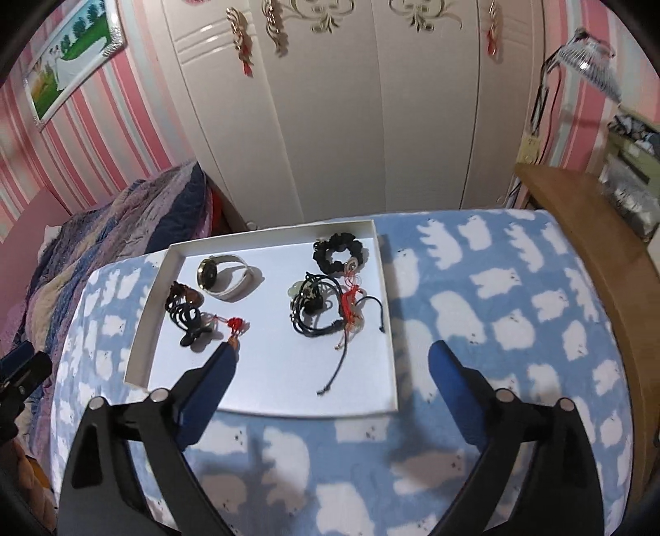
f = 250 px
distance from camera to the surface at column 478, row 360 in centimetres? Round it. Digits only.

23

What's the depth to the surface at column 417, row 188 in centimetres? Round it. Digits only.

109

Depth of the surface at column 422, row 429 from the viewer in centimetres? Round it. Digits only.

20

I need to know: is the surface at column 236, row 91 nearer the camera than the surface at column 353, row 146 is? (Y/N)

Y

